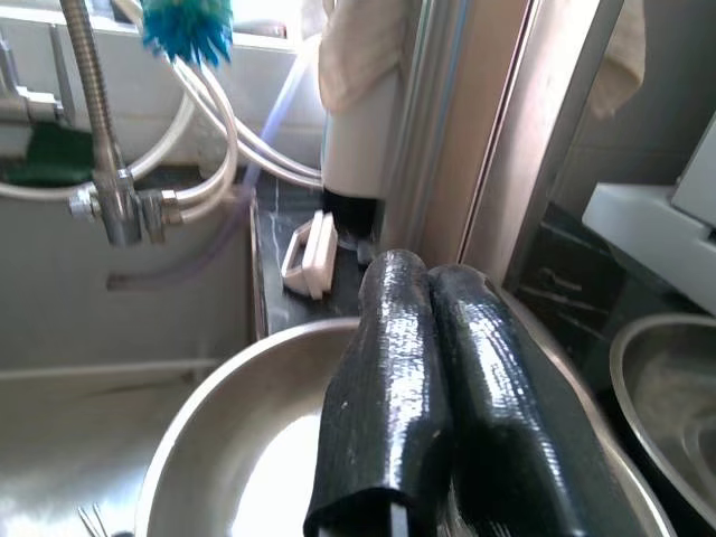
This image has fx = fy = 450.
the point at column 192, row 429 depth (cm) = 18.2
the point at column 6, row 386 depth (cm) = 50.1
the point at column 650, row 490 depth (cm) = 16.9
